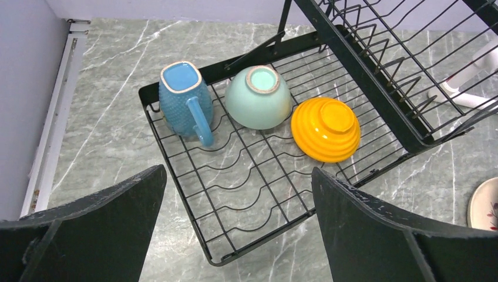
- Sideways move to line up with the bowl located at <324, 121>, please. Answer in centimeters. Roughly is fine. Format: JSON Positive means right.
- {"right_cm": 12}
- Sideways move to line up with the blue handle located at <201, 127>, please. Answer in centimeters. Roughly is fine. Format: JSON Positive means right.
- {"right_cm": -6}
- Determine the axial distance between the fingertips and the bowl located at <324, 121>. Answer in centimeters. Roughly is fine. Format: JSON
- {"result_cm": 20}
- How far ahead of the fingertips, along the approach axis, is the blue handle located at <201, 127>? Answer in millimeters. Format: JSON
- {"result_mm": 157}
